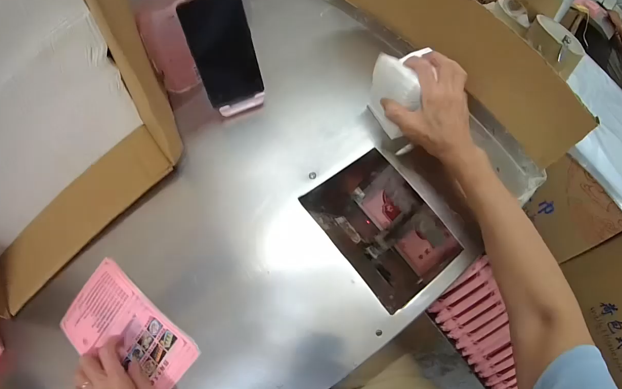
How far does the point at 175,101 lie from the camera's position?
443mm

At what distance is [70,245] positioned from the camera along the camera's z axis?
334 mm

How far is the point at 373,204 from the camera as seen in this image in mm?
539

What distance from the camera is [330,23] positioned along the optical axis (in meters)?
0.50

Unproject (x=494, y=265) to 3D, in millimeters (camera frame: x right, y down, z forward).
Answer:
(207, 77, 304)

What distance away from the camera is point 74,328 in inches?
11.05

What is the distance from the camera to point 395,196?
485 millimetres

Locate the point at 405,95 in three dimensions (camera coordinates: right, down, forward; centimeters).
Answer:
(11.2, -11.9, 35.2)

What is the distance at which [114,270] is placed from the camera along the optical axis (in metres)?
0.32

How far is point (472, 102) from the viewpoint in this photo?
1.391ft

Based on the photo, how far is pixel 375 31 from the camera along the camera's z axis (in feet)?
1.62

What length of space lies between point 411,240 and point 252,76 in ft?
1.17

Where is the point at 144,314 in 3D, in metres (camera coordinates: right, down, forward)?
(-0.190, 0.134, 0.303)

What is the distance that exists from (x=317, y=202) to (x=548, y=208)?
444 millimetres
